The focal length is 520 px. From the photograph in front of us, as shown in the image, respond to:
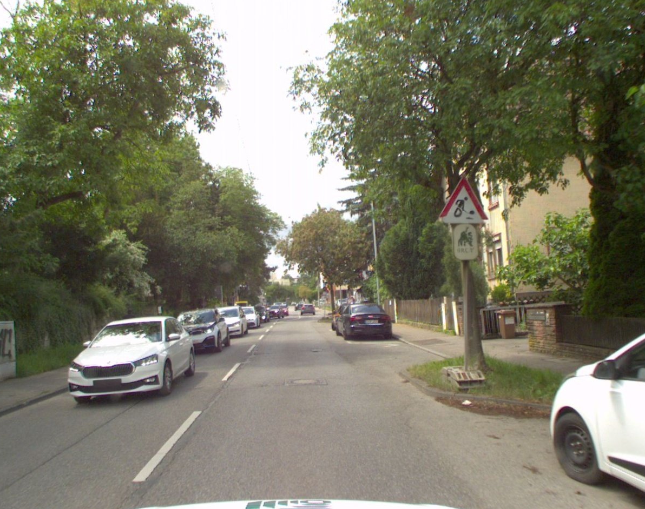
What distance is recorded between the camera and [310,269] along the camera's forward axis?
45025 millimetres

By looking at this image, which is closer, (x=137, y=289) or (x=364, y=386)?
(x=364, y=386)

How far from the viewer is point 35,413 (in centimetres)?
831

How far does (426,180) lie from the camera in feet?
36.3

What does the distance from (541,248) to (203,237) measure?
25754 millimetres

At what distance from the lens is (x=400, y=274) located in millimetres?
29696

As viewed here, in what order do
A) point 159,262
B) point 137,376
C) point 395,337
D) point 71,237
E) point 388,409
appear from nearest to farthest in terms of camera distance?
1. point 388,409
2. point 137,376
3. point 395,337
4. point 71,237
5. point 159,262

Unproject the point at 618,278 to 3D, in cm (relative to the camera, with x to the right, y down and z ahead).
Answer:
(578, 51, 1083)

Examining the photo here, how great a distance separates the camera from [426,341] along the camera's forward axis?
18.5 m

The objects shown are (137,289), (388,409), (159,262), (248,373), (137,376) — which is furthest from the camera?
(159,262)

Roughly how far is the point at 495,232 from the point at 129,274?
22063 mm

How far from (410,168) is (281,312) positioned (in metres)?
58.6

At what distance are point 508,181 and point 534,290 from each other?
11.4m

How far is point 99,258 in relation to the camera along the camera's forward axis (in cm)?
2259

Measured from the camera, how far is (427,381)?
8739 mm

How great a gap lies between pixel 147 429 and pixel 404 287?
23.8 m

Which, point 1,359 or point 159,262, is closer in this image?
point 1,359

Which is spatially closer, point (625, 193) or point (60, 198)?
point (625, 193)

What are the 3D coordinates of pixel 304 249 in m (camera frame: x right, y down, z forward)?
(-1.47, -0.30, 39.20)

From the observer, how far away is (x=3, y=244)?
12.7 m

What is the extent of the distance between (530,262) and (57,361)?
15719mm

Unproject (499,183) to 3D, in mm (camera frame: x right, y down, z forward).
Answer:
(3684, -1430, 11586)

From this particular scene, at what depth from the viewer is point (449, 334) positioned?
2029 centimetres
